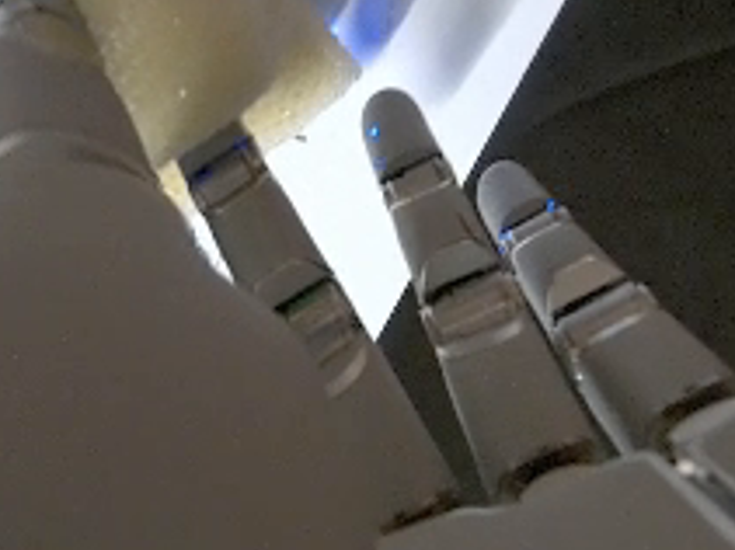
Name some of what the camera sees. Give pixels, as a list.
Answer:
- sponge [151,8]

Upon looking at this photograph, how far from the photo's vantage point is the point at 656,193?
0.596 metres

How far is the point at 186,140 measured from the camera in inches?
4.88

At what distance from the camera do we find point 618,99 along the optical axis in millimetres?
605

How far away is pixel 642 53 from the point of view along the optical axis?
1.923 feet
